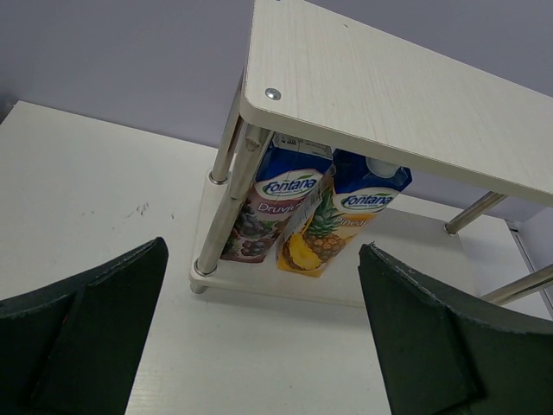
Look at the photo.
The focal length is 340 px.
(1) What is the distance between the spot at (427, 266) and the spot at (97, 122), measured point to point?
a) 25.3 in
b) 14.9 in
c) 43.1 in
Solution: a) 25.3 in
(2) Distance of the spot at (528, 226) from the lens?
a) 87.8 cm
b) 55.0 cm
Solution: a) 87.8 cm
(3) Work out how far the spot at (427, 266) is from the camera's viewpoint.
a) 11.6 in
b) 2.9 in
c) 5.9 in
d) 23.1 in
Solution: d) 23.1 in
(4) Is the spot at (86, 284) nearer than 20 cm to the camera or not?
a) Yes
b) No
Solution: a) Yes
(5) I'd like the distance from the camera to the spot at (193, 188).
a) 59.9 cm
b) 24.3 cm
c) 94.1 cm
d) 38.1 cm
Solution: a) 59.9 cm
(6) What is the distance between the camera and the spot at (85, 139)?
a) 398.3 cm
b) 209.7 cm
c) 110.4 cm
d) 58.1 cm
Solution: d) 58.1 cm
